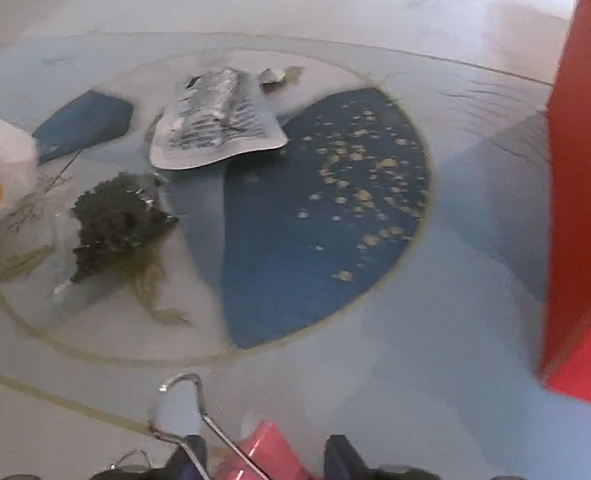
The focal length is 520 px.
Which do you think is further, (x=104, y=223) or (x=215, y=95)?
(x=215, y=95)

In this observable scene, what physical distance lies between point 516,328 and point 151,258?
164 millimetres

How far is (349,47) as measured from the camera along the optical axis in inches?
14.08

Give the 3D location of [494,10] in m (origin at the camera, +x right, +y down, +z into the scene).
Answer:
(0.177, -0.212, 0.414)

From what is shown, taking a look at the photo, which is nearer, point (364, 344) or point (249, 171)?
point (364, 344)

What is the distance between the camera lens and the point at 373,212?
0.247 m

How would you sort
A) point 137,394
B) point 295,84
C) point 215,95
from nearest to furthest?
point 137,394 < point 215,95 < point 295,84

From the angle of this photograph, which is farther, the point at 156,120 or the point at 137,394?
the point at 156,120

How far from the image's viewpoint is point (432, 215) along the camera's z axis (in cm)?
24.5

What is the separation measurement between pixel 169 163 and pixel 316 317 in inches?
4.60

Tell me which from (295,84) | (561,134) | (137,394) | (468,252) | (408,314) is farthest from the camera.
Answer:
(295,84)

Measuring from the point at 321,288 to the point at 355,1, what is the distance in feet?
0.995

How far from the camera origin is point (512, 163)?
27.1 cm

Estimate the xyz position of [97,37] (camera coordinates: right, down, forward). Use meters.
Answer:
(-0.163, -0.178, 0.399)

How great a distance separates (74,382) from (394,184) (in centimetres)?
17.7

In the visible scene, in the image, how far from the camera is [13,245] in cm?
24.3

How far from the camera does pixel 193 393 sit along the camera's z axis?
188 millimetres

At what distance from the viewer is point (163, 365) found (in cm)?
19.6

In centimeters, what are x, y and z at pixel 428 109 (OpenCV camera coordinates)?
(8.0, -8.1, 30.5)

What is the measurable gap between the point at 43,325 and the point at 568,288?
0.220 metres

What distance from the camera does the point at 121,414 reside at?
0.182 meters

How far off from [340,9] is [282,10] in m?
0.047

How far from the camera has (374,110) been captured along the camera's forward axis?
30.3 centimetres
